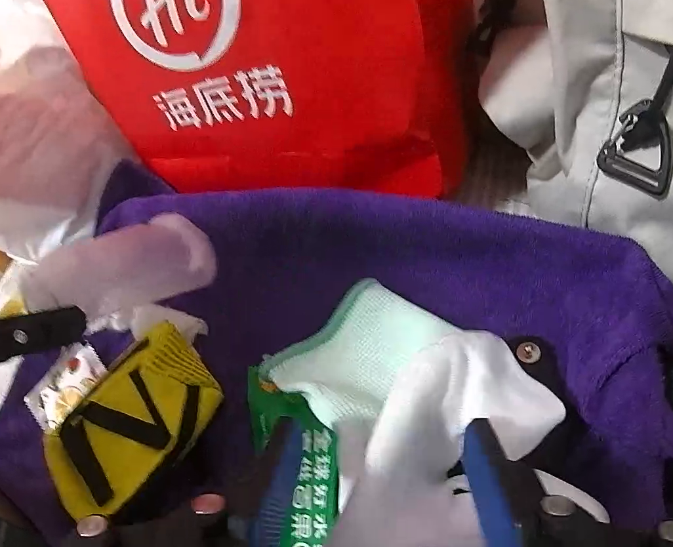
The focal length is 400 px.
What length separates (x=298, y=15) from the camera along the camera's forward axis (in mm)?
146

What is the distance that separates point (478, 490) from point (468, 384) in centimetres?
4.3

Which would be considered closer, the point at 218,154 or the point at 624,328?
the point at 624,328

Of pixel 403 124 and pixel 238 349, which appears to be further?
pixel 238 349

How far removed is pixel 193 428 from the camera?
0.530ft

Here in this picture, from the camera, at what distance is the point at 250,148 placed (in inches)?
8.58

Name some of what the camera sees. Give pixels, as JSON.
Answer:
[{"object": "green packet", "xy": [296, 507]}]

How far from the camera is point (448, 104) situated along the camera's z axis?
0.178 meters

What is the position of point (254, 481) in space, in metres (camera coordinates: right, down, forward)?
(-0.020, 0.046, 0.082)

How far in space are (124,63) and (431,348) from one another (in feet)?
0.759

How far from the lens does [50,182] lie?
0.254 metres

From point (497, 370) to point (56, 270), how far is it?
0.202 meters

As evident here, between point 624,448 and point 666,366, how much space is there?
36 millimetres

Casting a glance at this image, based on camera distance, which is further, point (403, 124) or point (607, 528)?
point (403, 124)

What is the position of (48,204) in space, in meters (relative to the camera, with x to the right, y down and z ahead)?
(-0.230, -0.062, 0.260)

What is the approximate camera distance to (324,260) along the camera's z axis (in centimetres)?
20.8

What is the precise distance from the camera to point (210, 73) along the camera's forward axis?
0.605 ft

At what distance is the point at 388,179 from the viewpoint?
20.2 centimetres
